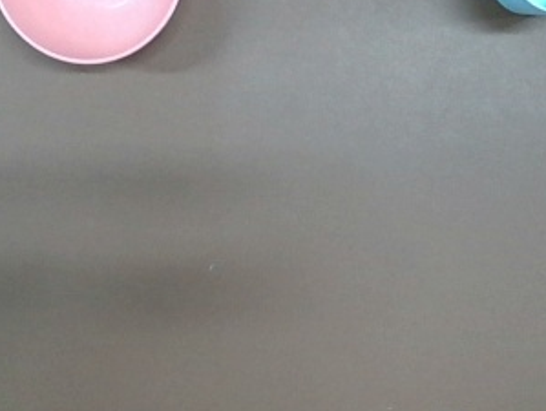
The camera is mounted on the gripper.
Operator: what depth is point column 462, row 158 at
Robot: Its depth is about 529 millimetres.
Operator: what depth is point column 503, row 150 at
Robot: Its depth is about 528 millimetres.
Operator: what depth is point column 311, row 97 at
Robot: Its depth is about 527 millimetres.
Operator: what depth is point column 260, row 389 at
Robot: Its depth is about 561 millimetres.
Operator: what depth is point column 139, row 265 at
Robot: Its depth is about 550 millimetres.
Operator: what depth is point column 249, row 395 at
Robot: Its depth is about 562 millimetres.
